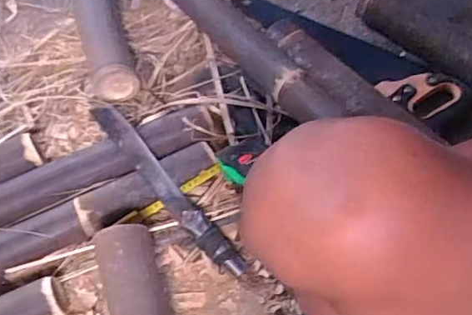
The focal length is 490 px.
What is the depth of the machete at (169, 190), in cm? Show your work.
Endpoints: (97, 106), (242, 276)
Actual size ≈ 33.2 cm
Size in pixels = √((242 - 97)² + (276 - 106)²) = 223 px
Depth = focal length × actual size / size in pixels = 490 × 33.2 / 223 = 73.0 cm
